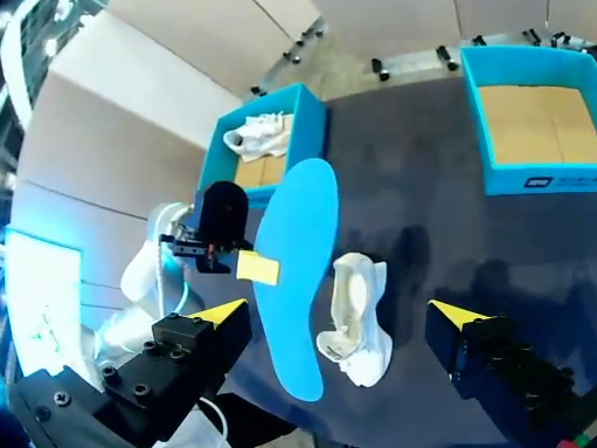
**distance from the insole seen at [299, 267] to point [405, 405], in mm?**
Estimated: 470 millimeters.

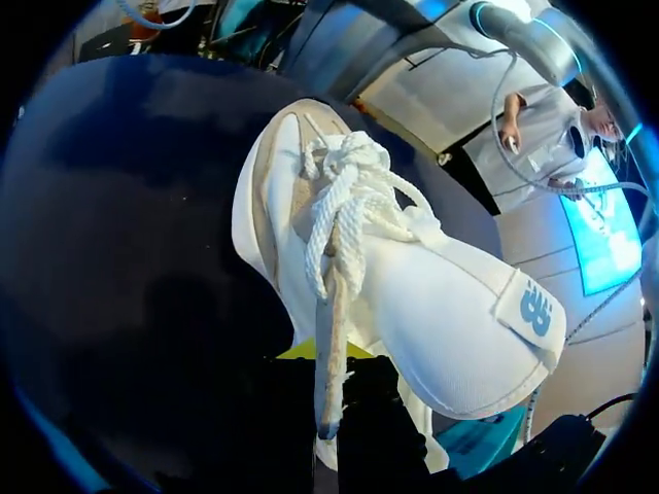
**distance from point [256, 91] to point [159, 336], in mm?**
Estimated: 371 millimeters.

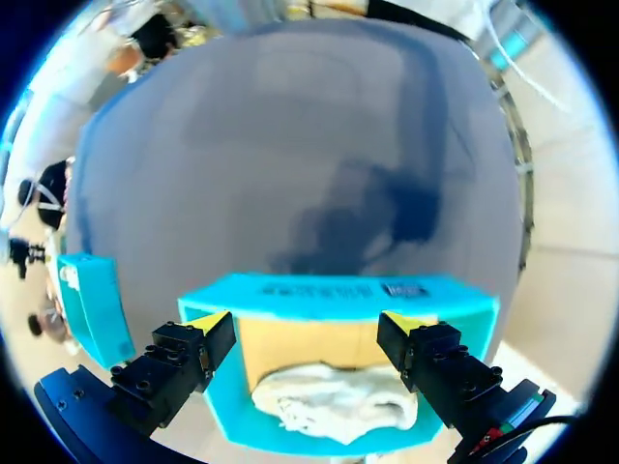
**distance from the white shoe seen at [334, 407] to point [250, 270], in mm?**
Estimated: 256 millimeters.

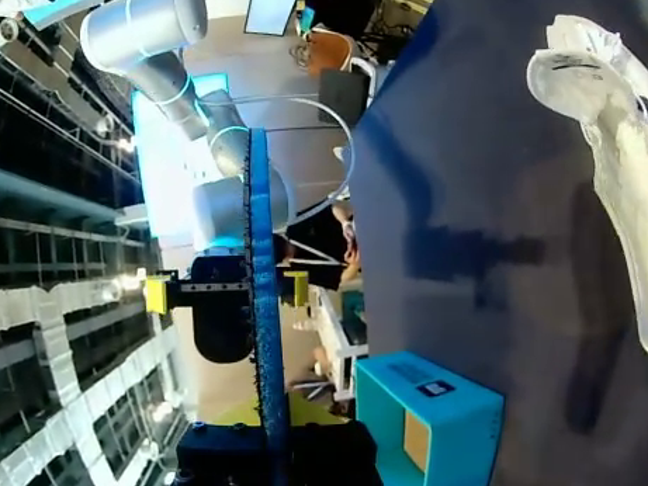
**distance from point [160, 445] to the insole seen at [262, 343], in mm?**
Estimated: 7415 millimeters.

